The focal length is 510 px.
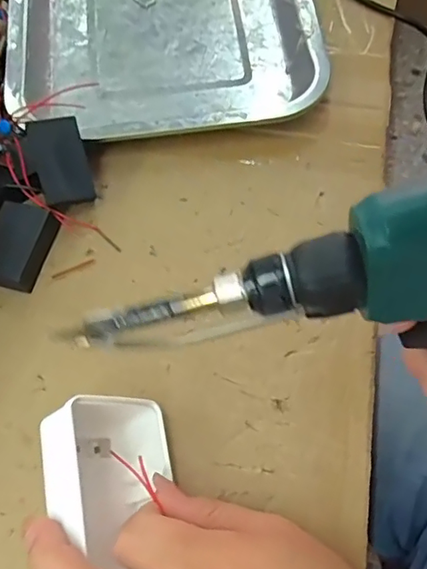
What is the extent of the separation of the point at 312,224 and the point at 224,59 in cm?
14.7

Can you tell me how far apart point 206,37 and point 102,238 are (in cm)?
17.7

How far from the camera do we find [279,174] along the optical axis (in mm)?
333

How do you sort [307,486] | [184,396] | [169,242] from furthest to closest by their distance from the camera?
[169,242]
[184,396]
[307,486]

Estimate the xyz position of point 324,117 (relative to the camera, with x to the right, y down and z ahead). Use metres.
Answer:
(0.077, -0.114, 0.354)

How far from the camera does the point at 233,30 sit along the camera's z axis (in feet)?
1.283

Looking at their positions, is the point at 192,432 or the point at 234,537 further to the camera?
the point at 192,432

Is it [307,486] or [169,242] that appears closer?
[307,486]

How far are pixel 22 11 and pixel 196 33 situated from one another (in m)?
0.120

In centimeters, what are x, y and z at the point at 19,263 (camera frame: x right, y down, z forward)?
(-11.0, -1.1, 30.6)

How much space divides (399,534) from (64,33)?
0.478m

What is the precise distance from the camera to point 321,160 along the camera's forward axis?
1.097 feet

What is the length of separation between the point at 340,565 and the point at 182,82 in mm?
318

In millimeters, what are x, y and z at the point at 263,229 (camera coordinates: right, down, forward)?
(32, -33, 317)

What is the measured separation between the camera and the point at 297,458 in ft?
0.830

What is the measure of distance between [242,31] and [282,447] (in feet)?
0.991

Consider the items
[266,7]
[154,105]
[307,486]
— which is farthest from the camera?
[266,7]

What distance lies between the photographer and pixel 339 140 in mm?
344

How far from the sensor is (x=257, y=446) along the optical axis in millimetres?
257

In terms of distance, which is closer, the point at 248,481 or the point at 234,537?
the point at 234,537

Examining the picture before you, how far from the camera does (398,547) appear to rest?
1.363ft

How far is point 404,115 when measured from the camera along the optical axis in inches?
55.21

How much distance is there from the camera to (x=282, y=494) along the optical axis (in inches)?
9.64
